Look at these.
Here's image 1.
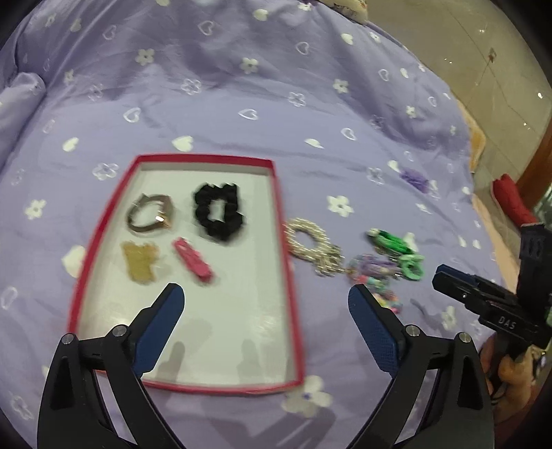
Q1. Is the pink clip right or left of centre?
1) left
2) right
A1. 1)

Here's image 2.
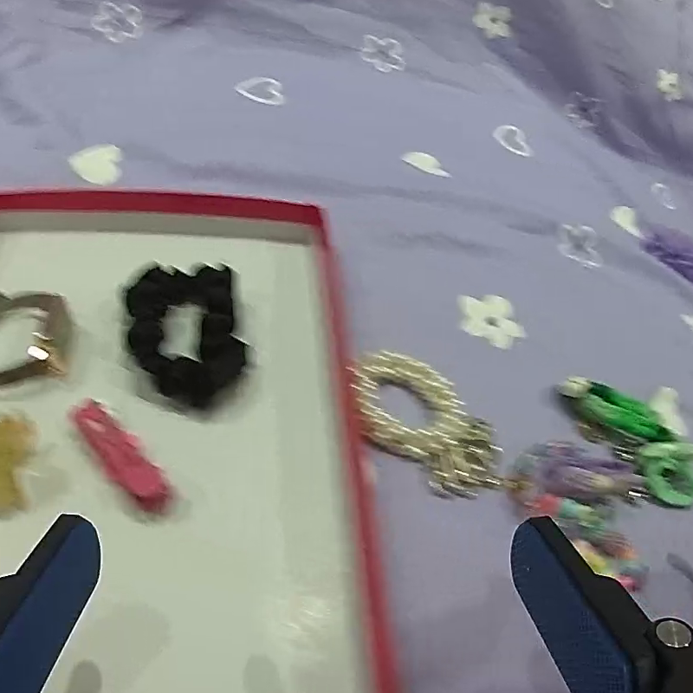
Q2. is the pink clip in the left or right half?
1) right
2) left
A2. 2)

